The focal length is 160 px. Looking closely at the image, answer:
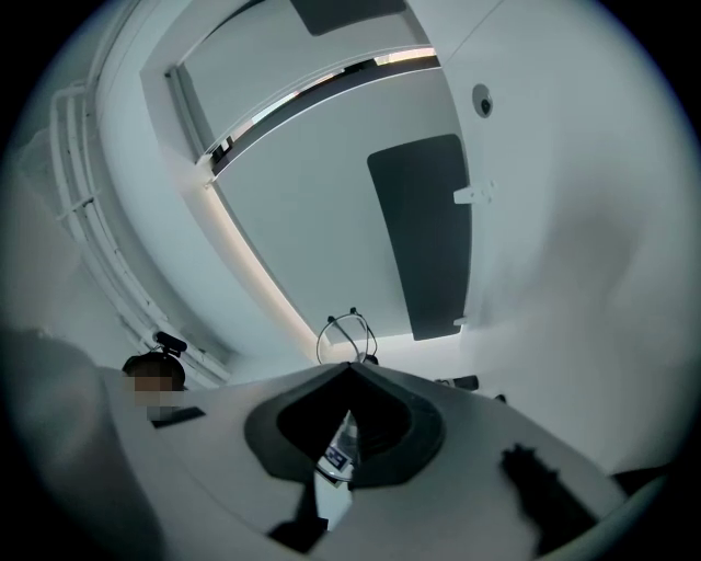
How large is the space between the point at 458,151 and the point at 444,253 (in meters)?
0.291

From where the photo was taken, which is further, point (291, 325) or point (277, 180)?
point (291, 325)

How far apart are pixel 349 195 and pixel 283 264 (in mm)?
497

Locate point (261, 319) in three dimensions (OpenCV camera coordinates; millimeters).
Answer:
(-576, 227, 936)

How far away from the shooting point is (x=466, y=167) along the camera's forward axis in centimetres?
32.0

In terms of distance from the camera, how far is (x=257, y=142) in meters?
0.479

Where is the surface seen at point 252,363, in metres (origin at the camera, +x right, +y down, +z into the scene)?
(-1.033, 0.817, 1.432)

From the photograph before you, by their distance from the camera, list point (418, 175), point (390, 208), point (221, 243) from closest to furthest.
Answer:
point (418, 175)
point (390, 208)
point (221, 243)

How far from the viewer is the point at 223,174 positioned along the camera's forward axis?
1.840 feet

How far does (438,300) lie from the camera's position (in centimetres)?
60.5

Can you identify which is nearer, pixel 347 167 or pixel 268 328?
pixel 347 167

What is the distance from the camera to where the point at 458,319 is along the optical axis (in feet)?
2.164

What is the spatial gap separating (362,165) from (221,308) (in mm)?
1209

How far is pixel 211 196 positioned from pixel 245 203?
0.725ft

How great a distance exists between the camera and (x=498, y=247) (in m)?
0.315

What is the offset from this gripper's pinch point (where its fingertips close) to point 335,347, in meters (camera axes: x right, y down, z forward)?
(-0.138, 0.458, 1.138)

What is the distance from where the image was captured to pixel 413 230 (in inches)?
17.64

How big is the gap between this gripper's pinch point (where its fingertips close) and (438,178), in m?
0.455

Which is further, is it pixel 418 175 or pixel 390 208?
pixel 390 208

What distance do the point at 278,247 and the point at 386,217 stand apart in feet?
1.873

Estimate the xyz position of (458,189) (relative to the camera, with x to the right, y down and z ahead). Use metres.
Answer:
(0.272, -0.245, 0.355)

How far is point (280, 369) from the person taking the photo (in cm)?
128.2

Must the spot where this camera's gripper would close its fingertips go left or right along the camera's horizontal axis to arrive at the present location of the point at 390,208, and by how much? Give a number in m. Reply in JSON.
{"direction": "right", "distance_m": 0.105}

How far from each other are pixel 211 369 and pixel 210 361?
9.2cm

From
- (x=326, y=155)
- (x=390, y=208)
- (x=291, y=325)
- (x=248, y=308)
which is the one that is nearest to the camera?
(x=390, y=208)

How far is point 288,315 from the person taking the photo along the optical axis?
41.15 inches

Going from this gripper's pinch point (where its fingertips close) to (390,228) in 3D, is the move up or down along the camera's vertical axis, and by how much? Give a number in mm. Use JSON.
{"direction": "up", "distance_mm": 209}
